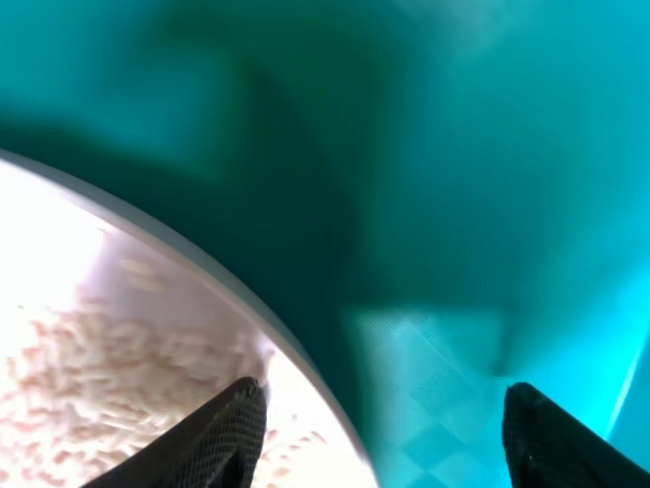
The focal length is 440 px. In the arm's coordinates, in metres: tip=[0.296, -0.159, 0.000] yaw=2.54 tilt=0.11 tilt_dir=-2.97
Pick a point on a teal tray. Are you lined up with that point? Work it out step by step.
Teal tray: pixel (494, 180)
Spot straight below the gripper: (379, 381)
Gap right in the image ≈ 0.022 m
Gap up in the image ≈ 0.047 m
Image right, in the arm's axes = (cos(yaw), sin(yaw)) = (cos(2.54), sin(2.54)) = (-0.824, 0.566)
Image up, in the arm's axes = (-sin(yaw), cos(yaw)) = (-0.566, -0.824)
Move = gap right × image right + gap up × image up = 0.022 × (-0.824, 0.566) + 0.047 × (-0.566, -0.824) = (-0.045, -0.026) m
New position = tip + move = (0.296, -0.159) + (-0.045, -0.026) = (0.251, -0.185) m
Length of the move = √((-0.045)² + (-0.026)²) = 0.052 m
Lined up (within 0.02 m)? 0.052 ≥ 0.02, so no
